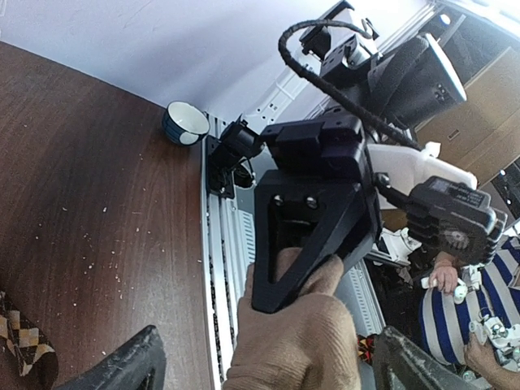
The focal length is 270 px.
> Vertically, in the gripper's view, how far is the bundled tan sock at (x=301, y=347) from the jaws' center line? Report lengths in cm.
0.4 centimetres down
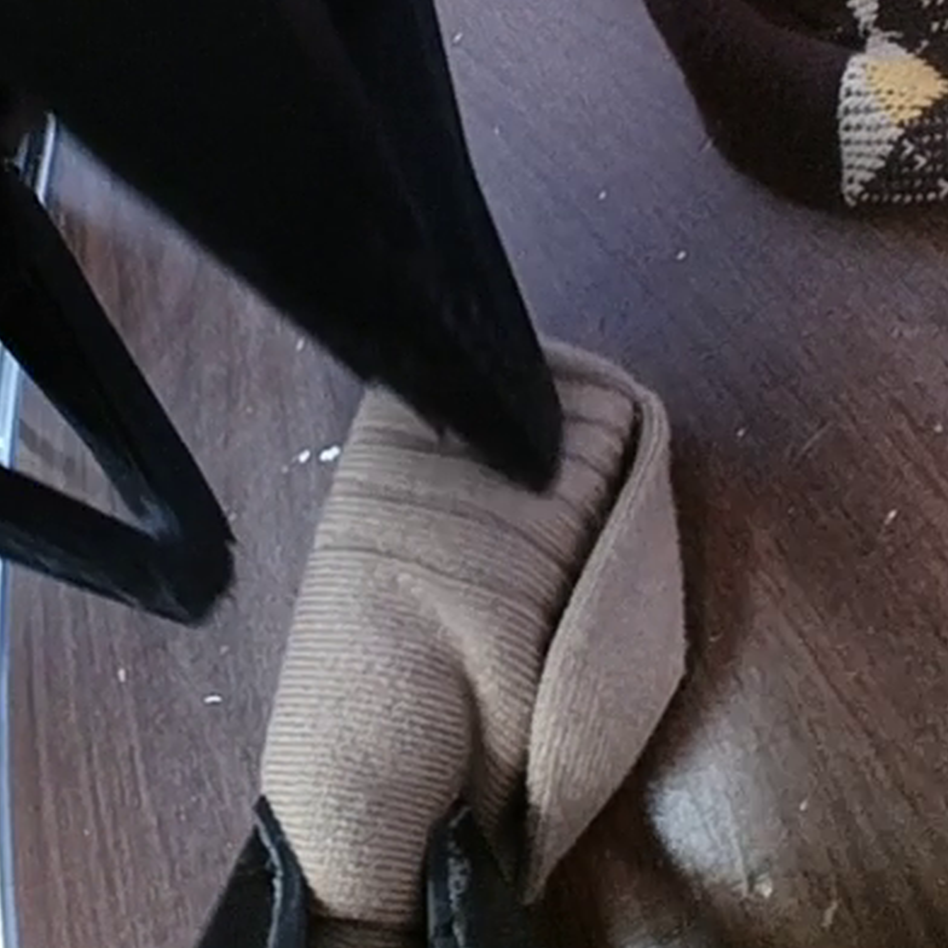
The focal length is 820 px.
> Vertically, in the gripper's view, how far is the bundled tan sock from the jaws' center line? Report lengths in cm.
3.0 centimetres up
